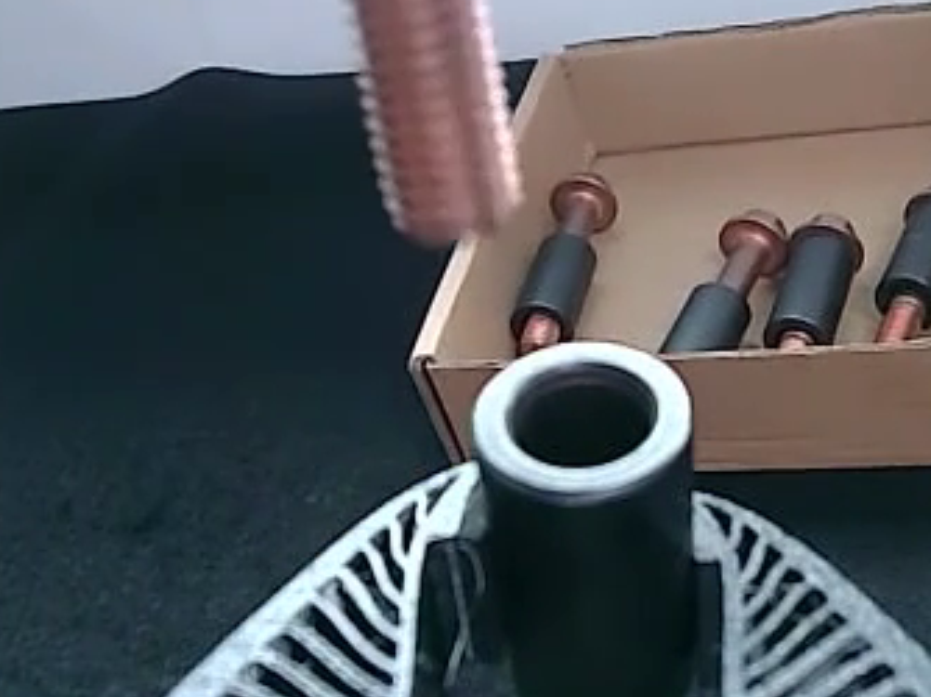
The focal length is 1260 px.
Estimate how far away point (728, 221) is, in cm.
35.7
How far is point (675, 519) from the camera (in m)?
0.12
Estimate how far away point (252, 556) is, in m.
0.32
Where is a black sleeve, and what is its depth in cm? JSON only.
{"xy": [586, 609], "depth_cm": 12.0}
